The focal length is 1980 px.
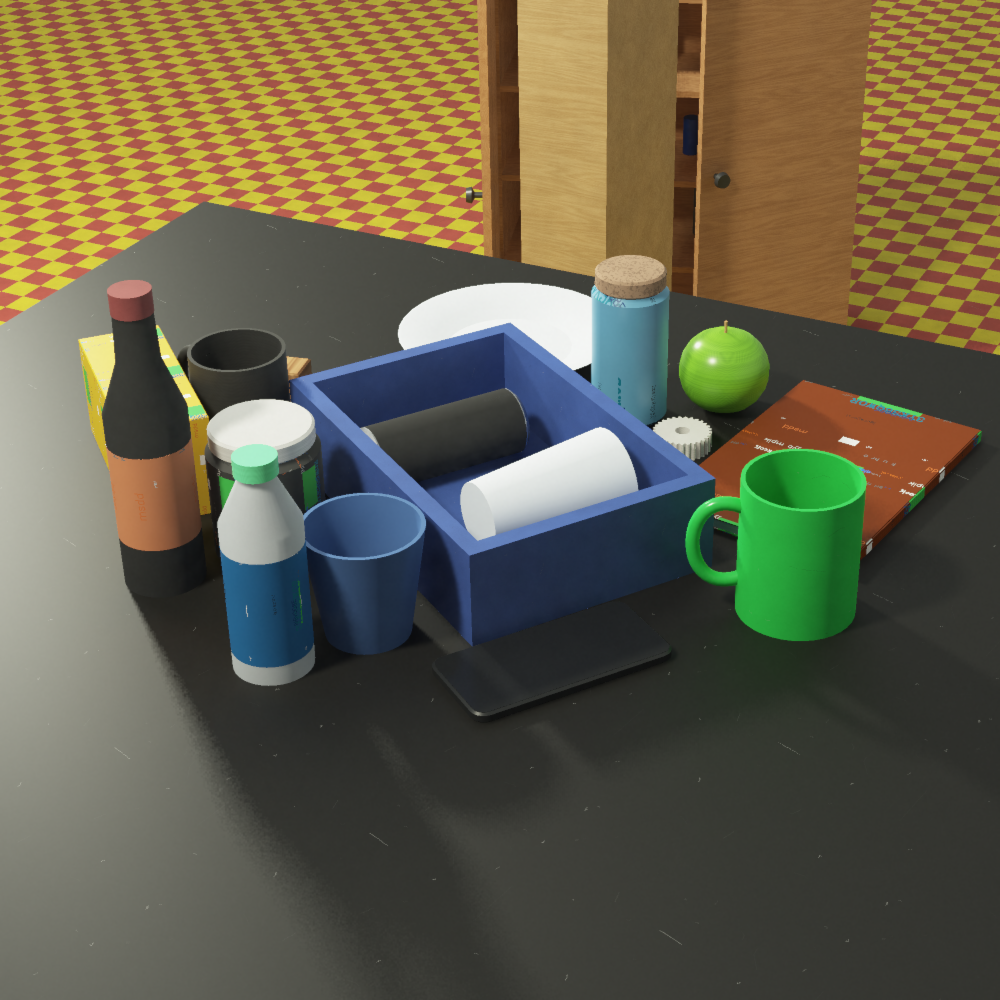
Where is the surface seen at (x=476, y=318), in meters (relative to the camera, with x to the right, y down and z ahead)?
(-0.021, -0.166, 1.810)

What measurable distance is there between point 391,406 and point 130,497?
0.282 metres

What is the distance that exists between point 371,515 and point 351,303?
50.8 cm

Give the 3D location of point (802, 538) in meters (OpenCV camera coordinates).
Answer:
(0.203, 0.026, 1.330)

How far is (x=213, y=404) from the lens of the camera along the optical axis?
5.061 feet

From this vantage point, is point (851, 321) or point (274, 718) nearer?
point (274, 718)

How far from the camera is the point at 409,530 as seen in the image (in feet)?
4.523

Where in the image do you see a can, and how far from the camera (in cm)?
(454, 434), 154.3 cm

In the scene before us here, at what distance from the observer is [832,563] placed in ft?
4.409

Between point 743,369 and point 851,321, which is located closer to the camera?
point 743,369

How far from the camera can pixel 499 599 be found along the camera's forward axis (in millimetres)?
1367

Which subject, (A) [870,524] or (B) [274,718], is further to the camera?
(A) [870,524]

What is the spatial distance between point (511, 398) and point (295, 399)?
0.559ft

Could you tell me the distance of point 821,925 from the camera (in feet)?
3.710

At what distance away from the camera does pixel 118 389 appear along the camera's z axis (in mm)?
1363

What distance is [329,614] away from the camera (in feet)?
4.452

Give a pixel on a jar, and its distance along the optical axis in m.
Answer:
[631,334], 1.585 m

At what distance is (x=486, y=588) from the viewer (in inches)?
53.41

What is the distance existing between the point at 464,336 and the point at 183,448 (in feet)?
1.041
